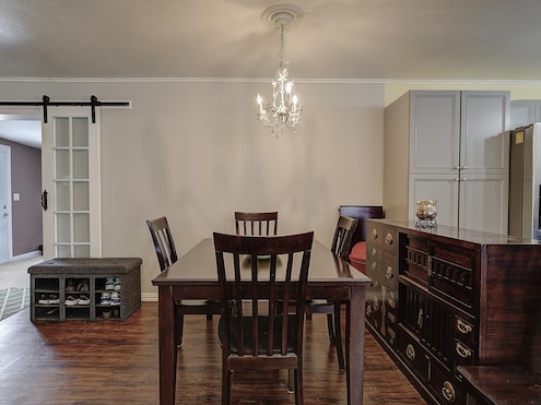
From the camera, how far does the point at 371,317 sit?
2.71 metres

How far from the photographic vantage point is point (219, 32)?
251 centimetres

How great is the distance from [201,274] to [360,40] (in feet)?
7.44

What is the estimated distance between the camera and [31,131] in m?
5.02

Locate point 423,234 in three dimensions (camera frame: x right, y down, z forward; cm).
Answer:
(87, 18, 188)

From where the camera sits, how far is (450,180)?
3103 mm

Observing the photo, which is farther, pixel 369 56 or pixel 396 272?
pixel 369 56

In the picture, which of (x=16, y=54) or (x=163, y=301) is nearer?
(x=163, y=301)

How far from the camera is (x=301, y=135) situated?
3.62 meters

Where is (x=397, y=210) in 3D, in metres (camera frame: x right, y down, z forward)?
(1.27, 0.08, 3.33)

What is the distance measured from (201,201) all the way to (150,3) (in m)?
1.97

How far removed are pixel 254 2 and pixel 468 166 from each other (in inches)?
94.0

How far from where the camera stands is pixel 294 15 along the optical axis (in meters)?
2.26

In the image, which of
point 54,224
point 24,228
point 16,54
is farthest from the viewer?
point 24,228

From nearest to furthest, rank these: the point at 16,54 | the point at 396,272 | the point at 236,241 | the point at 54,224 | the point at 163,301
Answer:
the point at 236,241 < the point at 163,301 < the point at 396,272 < the point at 16,54 < the point at 54,224

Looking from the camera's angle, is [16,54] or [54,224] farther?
[54,224]

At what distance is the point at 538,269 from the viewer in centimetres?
140

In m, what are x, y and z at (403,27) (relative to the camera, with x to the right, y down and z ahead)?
(1.00, -1.31, 2.49)

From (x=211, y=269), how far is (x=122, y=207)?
2342 millimetres

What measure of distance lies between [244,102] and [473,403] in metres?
3.14

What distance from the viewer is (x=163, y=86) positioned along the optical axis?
3544 millimetres

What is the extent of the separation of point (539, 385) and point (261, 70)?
10.1 ft

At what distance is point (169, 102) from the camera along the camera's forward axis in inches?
140
